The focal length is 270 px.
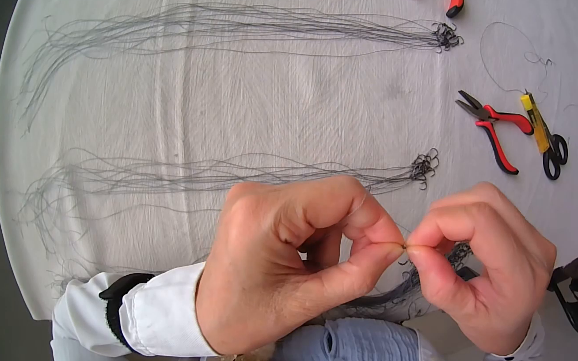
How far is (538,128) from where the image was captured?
230mm

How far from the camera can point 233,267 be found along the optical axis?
0.333 feet

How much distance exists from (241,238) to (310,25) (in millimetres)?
189

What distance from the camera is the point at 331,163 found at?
0.226 metres

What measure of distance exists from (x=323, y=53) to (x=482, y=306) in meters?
0.214

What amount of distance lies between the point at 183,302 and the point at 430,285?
0.120m

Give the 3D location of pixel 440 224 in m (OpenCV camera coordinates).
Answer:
(0.063, 0.018, 0.100)

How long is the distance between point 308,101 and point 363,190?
0.129m

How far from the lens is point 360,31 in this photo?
208 mm

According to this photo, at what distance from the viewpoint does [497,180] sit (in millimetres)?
241

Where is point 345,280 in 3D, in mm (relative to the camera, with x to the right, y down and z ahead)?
(23, 42, 107)

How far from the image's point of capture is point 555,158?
0.236m

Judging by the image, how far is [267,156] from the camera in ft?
0.727

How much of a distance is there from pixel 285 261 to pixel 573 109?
47.2cm

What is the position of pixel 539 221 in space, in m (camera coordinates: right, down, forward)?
(0.346, 0.054, 0.256)

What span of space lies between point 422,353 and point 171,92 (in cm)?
30.5

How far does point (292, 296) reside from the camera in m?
0.107

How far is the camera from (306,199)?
0.101 metres
